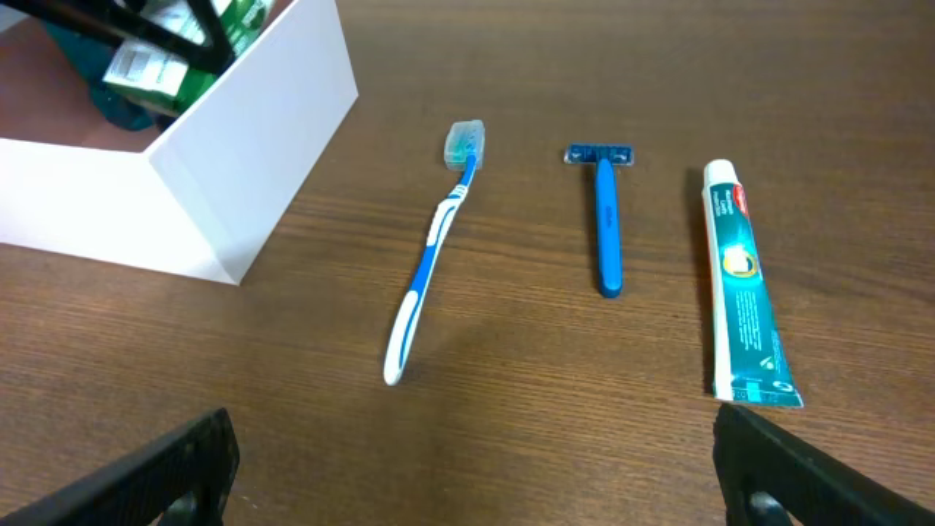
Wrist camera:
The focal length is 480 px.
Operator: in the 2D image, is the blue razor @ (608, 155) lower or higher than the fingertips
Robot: higher
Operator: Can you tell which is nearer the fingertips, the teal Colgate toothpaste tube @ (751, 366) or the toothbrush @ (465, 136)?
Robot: the teal Colgate toothpaste tube
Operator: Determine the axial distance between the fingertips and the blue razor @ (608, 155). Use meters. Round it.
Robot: approximately 0.23 meters
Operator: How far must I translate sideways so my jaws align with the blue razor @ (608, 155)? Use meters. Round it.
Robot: right by 0.09 meters
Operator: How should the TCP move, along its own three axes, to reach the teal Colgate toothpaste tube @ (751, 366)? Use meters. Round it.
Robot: right by 0.13 meters; down by 0.06 meters; forward by 0.10 meters
